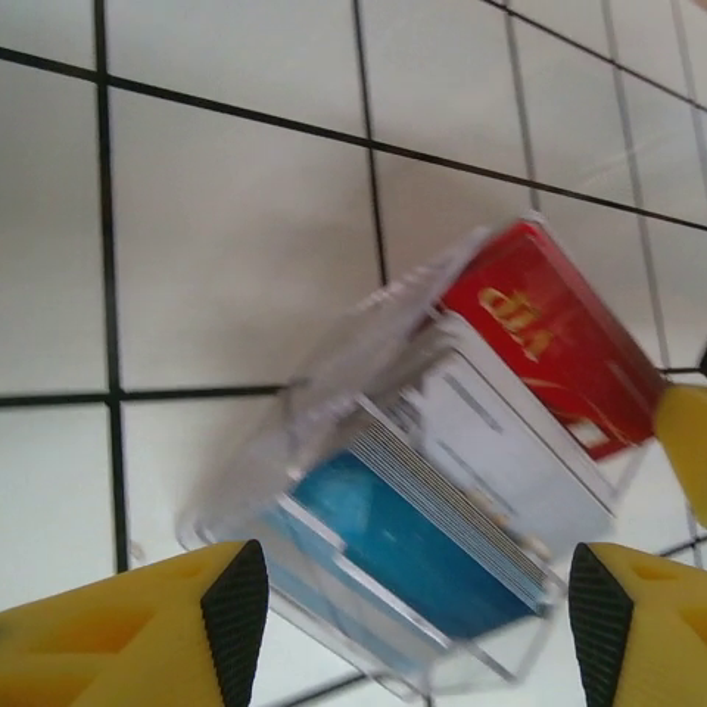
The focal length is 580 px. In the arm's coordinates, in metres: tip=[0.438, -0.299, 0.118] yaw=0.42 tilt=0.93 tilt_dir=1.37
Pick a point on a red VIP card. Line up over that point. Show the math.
Red VIP card: at (522, 293)
Where the gripper would land: (201, 540)
Error right in the picture ≈ 0.068 m
Error up in the picture ≈ 0.073 m
Picture right, in the arm's axes = (cos(yaw), sin(yaw)) = (cos(0.42), sin(0.42)) = (0.913, 0.408)
Picture up, in the arm's axes = (-sin(yaw), cos(yaw)) = (-0.408, 0.913)
Move = error right × picture right + error up × picture up = 0.068 × (0.913, 0.408) + 0.073 × (-0.408, 0.913) = (0.032, 0.094) m
Target = tip + move = (0.438, -0.299) + (0.032, 0.094) = (0.470, -0.205) m
Length of the move = √(0.032² + 0.094²) = 0.099 m
Lined up before moving (within 0.02 m)? 0.099 ≥ 0.02, so no
